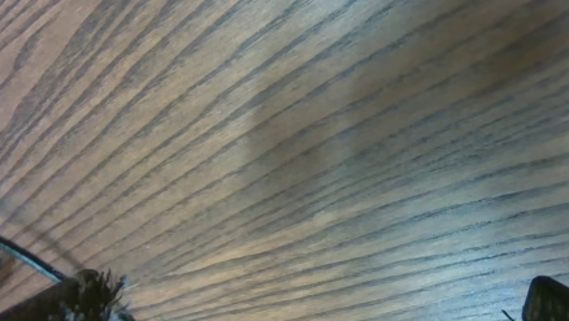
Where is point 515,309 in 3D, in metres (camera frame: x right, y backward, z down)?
(0.088, -0.155, 0.057)

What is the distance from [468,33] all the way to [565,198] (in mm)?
64

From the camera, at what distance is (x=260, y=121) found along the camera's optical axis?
16.0 centimetres

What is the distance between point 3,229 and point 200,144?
0.14 m

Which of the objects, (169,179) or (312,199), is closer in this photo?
(312,199)

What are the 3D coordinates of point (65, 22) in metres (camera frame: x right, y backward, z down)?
(-0.087, -0.173, -0.055)

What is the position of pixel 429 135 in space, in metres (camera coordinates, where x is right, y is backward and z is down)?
(0.050, -0.140, -0.008)

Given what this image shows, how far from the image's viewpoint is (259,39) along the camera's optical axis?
0.484 ft

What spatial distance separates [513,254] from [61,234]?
0.21 m

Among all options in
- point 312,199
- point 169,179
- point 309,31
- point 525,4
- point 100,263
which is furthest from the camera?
point 100,263

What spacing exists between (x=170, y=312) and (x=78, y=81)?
0.12m

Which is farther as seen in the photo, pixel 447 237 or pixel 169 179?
pixel 169 179

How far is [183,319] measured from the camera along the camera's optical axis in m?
0.22

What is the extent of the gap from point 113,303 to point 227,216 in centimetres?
9.7

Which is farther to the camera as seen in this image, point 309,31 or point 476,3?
point 309,31

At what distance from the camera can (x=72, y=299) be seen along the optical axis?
0.09 metres

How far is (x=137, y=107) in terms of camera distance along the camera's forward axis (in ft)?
0.58

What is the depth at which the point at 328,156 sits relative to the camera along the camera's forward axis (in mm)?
156

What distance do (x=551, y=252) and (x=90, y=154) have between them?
0.628ft

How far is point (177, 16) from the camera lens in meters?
0.15

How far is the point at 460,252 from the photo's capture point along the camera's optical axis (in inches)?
6.03

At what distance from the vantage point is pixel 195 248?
197 mm

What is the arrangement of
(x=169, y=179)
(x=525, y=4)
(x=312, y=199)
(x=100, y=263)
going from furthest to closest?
(x=100, y=263)
(x=169, y=179)
(x=312, y=199)
(x=525, y=4)
